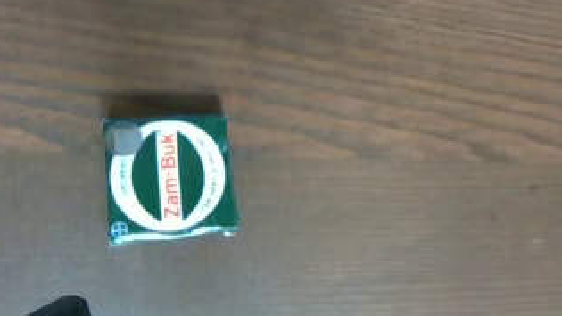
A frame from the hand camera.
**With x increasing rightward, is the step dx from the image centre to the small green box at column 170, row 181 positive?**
no

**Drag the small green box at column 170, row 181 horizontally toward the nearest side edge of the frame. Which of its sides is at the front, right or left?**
left

